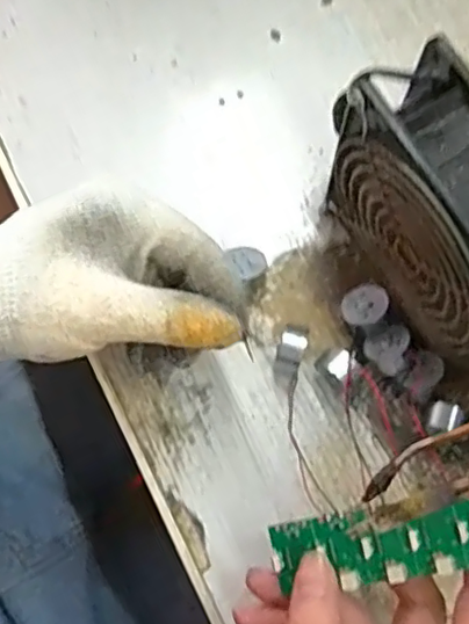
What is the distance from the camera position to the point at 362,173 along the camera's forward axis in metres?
0.301

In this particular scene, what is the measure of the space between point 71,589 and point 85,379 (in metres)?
0.160

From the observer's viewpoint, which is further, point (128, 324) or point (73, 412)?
point (73, 412)

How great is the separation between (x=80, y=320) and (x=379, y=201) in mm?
139

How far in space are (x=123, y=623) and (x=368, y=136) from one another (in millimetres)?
343

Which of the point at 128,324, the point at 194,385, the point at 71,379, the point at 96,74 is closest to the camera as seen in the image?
the point at 128,324

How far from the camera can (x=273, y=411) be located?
1.146 feet

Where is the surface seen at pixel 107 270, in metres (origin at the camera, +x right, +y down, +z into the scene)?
(-0.052, -0.017, 0.280)

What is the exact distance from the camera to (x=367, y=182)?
0.300 m

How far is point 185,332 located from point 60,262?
0.057 m

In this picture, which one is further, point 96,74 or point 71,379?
point 71,379

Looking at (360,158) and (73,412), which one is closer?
(360,158)

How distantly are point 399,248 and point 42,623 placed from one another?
12.33 inches

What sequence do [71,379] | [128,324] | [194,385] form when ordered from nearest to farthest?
[128,324] < [194,385] < [71,379]

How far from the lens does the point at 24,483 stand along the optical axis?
472mm

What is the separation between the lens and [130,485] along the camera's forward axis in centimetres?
53.6

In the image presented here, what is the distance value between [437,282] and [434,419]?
0.077 meters

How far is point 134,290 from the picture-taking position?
281 mm

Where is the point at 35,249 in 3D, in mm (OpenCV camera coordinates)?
(-78, -24, 272)

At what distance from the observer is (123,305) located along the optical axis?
277 millimetres

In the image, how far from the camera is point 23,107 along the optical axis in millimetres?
392

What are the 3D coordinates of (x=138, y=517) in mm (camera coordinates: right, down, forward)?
(-74, 160, 528)

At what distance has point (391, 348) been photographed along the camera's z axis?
1.102ft
